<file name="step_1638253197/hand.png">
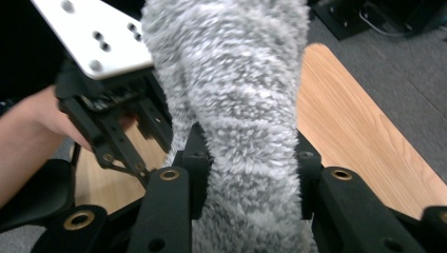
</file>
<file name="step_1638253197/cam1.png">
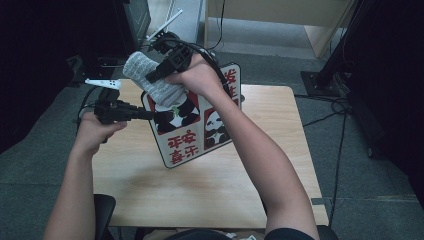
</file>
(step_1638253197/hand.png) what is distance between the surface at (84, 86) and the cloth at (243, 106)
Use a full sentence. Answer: The direct distance between the surface at (84, 86) and the cloth at (243, 106) works out to 13.2cm.
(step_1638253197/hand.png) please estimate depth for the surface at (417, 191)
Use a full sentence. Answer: The surface at (417, 191) has a depth from the camera of 36.5cm.
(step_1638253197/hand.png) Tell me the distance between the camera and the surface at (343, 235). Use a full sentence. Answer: Seen from the camera, the surface at (343, 235) lies at a depth of 5.3cm.
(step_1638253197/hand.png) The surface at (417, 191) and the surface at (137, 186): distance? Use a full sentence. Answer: The actual distance between the surface at (417, 191) and the surface at (137, 186) is close to 47.6cm.
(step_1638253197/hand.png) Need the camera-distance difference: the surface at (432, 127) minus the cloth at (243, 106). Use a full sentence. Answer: With the cloth at (243, 106) set to zero depth, the surface at (432, 127) sits at 96.3cm.
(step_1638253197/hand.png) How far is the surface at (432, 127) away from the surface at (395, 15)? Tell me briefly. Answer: Straight-line distance, the surface at (432, 127) to the surface at (395, 15): 67.7cm.
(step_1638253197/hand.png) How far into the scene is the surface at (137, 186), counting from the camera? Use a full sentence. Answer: Seen from the camera, the surface at (137, 186) lies at a depth of 42.6cm.
